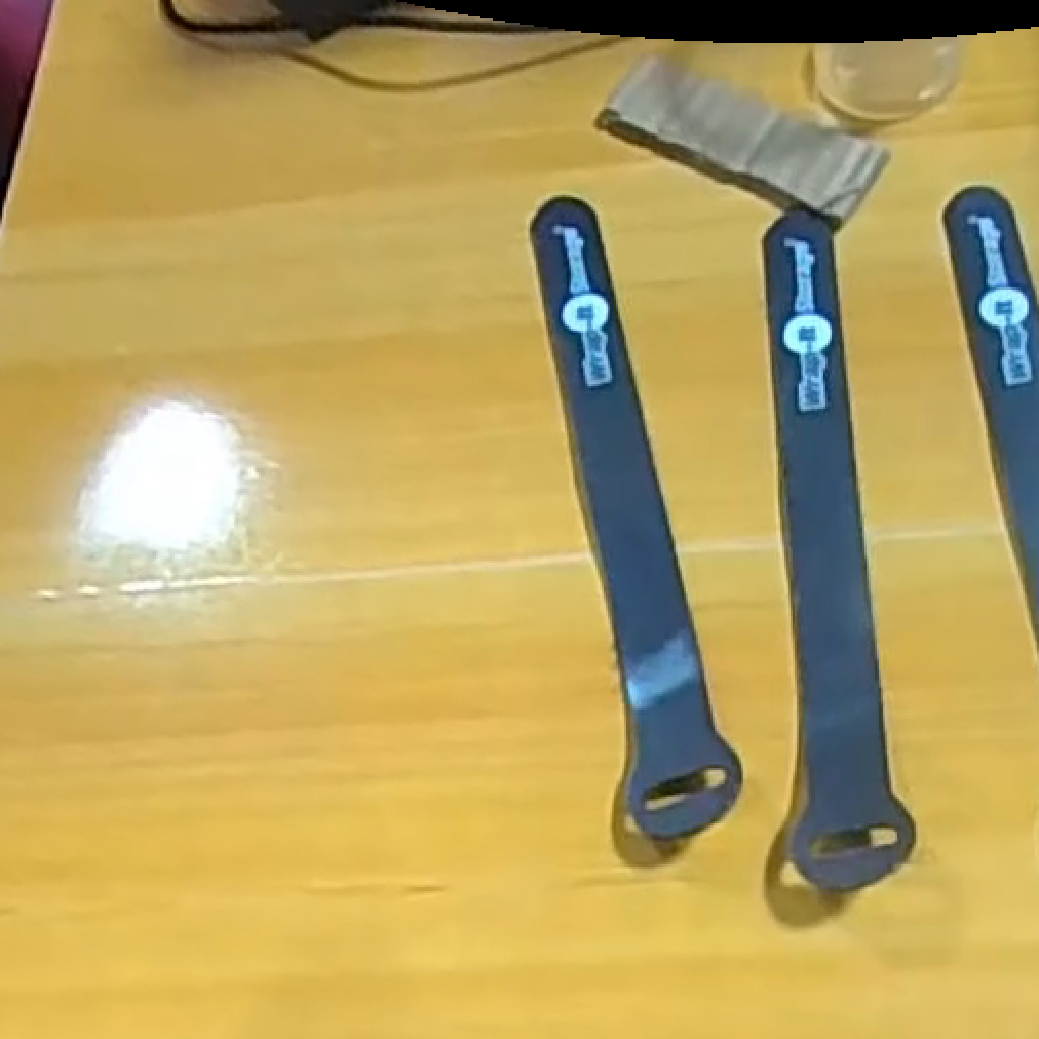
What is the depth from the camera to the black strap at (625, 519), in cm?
39.4
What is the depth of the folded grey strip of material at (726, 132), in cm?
44.8
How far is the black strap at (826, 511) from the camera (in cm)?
38.1
